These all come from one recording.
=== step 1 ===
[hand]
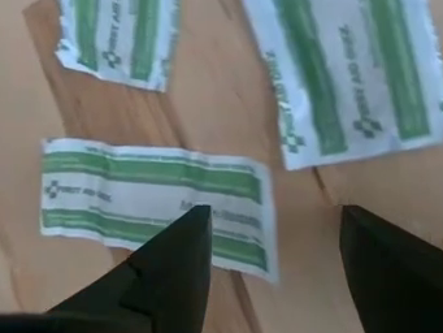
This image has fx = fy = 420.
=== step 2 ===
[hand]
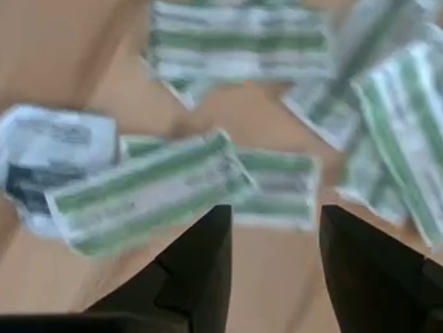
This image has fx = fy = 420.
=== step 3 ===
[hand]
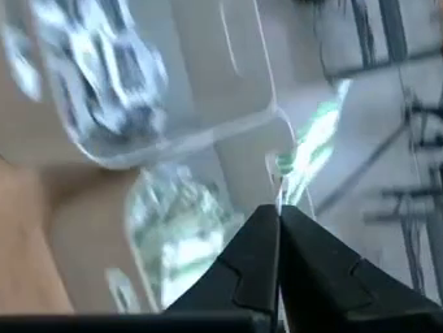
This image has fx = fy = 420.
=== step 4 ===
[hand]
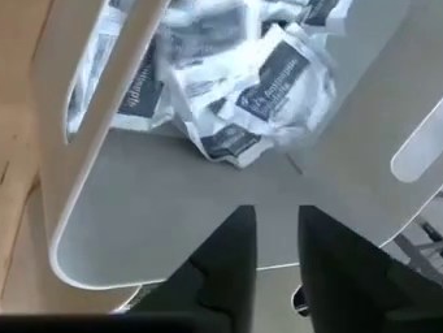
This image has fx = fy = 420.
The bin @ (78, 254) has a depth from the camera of 13 centimeters.
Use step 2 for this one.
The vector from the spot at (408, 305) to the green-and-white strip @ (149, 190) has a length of 14 centimeters.
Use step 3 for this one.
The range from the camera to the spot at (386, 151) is 374 centimeters.
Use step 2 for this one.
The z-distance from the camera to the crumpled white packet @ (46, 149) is 18 centimeters.
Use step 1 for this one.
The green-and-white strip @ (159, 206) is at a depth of 13 centimeters.
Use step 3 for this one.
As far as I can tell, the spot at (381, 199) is 354 centimeters from the camera.
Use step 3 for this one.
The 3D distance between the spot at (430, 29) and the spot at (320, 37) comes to 74 centimeters.
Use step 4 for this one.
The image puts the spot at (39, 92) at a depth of 15 centimeters.
